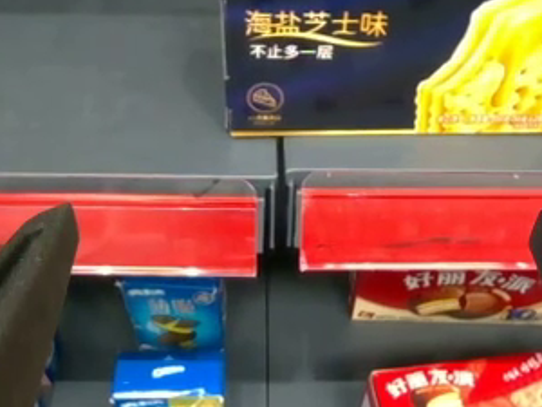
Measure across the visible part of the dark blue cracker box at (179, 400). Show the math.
True span ≈ 9.8 cm
Endpoints: (111, 402), (223, 399)
Span in pixels = √((223 − 111)² + (402 − 399)²) = 112 px
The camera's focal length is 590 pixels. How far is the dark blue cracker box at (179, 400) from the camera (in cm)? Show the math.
Distance = focal length × true span / span in pixels = 590 × 9.8 / 112 = 51.6 cm
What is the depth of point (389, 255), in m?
0.276
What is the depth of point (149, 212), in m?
0.266
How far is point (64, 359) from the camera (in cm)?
66.6
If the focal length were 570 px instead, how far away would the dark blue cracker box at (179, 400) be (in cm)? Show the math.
Distance = focal length × true span / span in pixels = 570 × 9.8 / 112 = 49.9 cm
